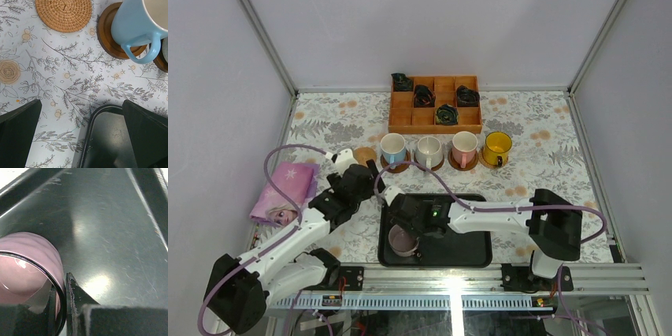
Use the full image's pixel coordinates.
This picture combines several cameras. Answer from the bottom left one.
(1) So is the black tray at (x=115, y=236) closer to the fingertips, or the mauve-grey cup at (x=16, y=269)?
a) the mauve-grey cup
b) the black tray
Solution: a
